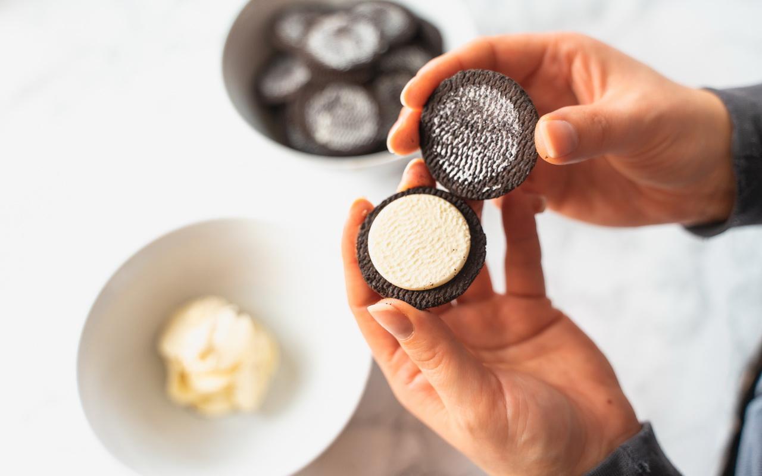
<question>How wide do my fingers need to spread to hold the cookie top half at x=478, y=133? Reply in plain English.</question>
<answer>Something like 1.8 inches.</answer>
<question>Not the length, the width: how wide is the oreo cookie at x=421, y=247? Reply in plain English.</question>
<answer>Roughly 1.8 inches.</answer>
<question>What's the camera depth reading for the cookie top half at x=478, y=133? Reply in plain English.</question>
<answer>11.4 inches, roughly.</answer>
